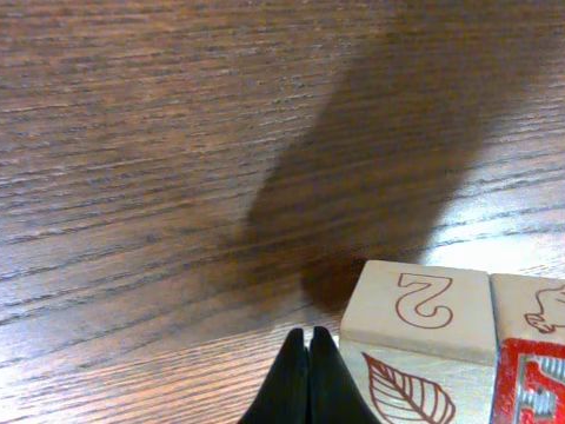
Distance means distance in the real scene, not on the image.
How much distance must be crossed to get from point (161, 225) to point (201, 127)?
23 mm

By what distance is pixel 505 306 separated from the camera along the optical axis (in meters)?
0.080

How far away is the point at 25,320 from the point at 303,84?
0.257ft

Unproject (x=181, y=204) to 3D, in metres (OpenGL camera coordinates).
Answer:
(-0.022, 0.002, -0.086)

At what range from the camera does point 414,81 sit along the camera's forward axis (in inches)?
3.56

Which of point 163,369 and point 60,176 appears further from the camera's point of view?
point 163,369

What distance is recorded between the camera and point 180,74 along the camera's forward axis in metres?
0.077

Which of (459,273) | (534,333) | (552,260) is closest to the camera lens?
(534,333)

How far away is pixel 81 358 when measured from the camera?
0.092 metres

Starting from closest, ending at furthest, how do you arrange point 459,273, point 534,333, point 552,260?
point 534,333 < point 459,273 < point 552,260

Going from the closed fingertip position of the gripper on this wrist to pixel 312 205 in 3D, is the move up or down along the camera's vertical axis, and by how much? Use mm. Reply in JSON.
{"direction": "up", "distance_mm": 35}

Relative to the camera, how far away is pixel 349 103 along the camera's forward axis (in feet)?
0.289

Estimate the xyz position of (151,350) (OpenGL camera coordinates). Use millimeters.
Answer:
(-32, -34, -96)

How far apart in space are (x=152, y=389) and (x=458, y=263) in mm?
93

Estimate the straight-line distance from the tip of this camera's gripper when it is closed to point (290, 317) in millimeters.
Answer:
11

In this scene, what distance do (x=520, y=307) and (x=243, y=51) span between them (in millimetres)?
80

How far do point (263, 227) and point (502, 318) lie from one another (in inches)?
2.22

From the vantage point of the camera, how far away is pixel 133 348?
94 mm

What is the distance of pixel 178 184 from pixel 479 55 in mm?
80

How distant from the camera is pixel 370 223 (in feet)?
0.328

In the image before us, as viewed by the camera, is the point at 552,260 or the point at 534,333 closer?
the point at 534,333

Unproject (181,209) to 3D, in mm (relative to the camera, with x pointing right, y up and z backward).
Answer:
(-22, 1, -86)

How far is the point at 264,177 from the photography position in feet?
0.291

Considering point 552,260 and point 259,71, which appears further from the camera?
point 552,260

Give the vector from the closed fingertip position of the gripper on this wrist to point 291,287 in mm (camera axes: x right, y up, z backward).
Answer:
(-5, 14, -5)

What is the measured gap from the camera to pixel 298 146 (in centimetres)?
8.8

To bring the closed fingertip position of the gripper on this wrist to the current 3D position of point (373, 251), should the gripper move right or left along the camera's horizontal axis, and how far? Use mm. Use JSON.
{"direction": "right", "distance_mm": 18}
